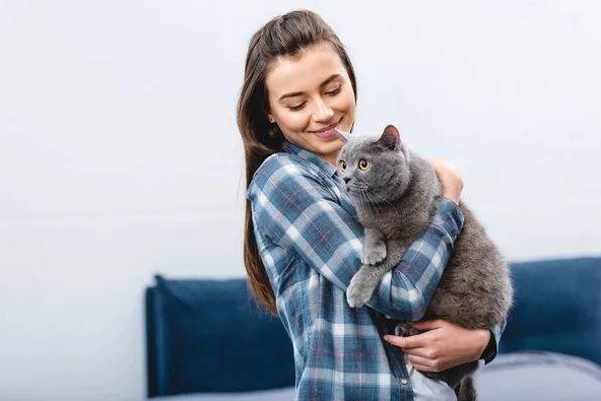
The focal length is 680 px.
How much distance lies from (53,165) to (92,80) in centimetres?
35

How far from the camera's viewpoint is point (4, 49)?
8.18ft

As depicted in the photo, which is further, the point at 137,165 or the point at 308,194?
the point at 137,165

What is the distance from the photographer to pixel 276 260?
1277mm

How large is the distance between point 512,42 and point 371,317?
6.77 feet

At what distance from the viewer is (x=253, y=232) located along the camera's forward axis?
1.51 m

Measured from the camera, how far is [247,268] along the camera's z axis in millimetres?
1537

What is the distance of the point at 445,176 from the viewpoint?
1.32 meters

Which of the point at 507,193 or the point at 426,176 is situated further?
the point at 507,193

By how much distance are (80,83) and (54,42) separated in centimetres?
18

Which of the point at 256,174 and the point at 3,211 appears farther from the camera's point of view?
the point at 3,211

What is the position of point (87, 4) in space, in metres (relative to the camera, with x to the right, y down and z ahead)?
(-0.79, -0.73, 2.54)

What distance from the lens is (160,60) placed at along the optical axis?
8.56 feet

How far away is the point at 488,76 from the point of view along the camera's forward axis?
2909 millimetres

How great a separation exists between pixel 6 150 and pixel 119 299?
69 centimetres

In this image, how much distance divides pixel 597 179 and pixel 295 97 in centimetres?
217

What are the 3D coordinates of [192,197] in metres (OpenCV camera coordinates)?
(-0.42, -0.01, 2.66)

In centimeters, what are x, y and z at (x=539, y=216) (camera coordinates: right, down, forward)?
(104, 7, 298)

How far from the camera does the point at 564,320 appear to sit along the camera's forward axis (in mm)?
2656

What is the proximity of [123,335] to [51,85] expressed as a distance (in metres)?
0.97

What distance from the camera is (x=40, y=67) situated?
2515mm
